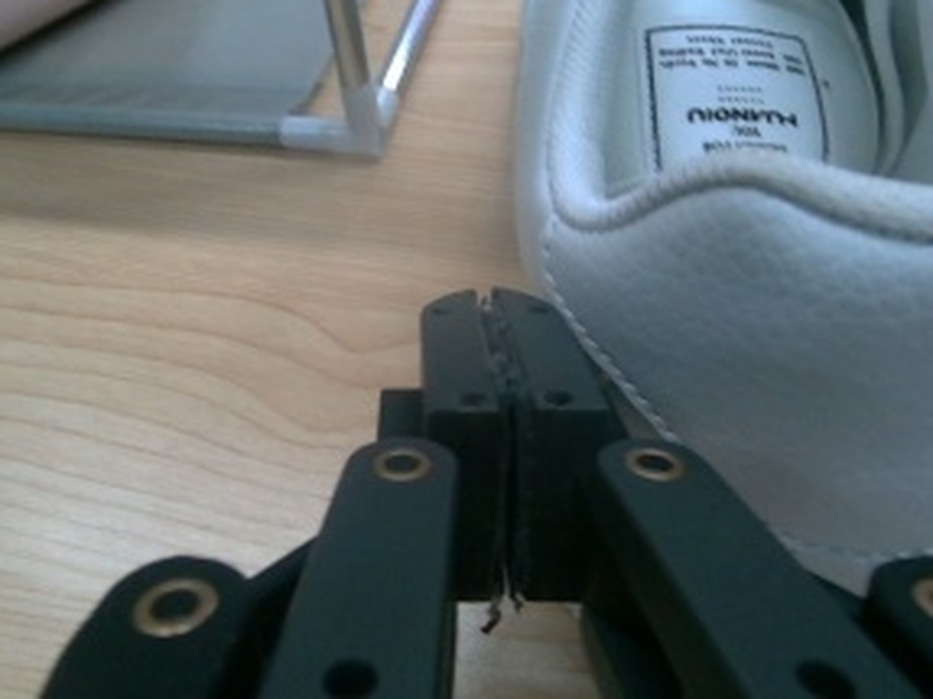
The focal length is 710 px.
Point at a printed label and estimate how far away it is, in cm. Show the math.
Position in the image: (733, 99)
Edges: (647, 100), (816, 87)
Apparent size = √((816 − 647)² + (100 − 87)²) = 169 px
Physical size ≈ 3.6 cm
Distance = focal length × physical size / apparent size = 710 × 3.6 / 169 = 15.1 cm
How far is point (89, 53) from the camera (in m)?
0.30
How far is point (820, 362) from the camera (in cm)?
7.2
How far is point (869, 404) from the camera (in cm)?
9.3
